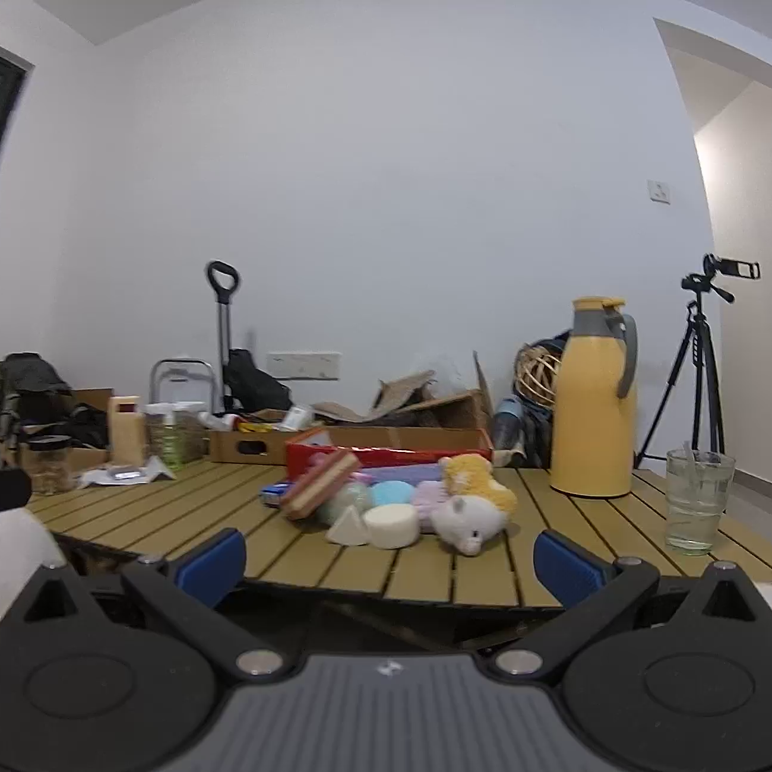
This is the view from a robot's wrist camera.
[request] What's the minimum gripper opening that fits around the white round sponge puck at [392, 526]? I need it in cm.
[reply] 5.7
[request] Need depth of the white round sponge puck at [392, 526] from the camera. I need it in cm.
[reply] 46.3
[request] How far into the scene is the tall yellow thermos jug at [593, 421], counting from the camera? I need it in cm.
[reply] 61.7
